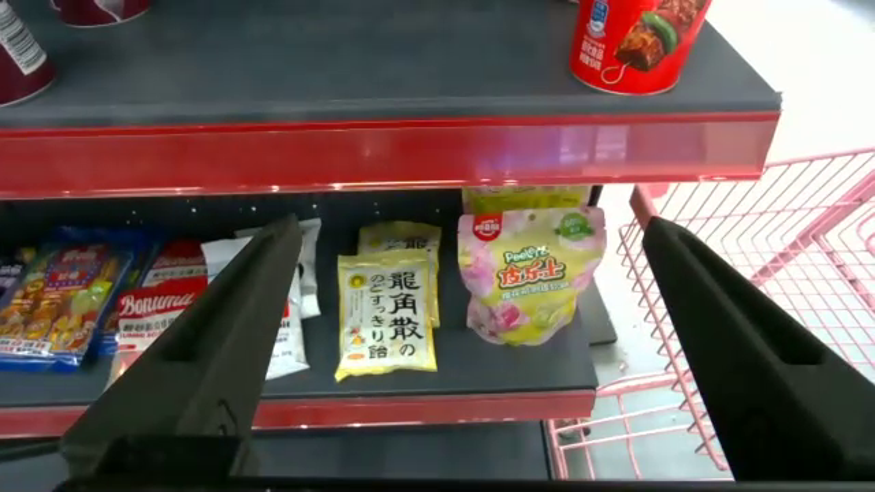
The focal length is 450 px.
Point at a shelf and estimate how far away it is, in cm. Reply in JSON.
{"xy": [409, 151], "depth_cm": 25.5}
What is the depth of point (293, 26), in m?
0.324
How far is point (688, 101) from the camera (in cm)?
24.4
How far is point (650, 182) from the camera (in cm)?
26.9
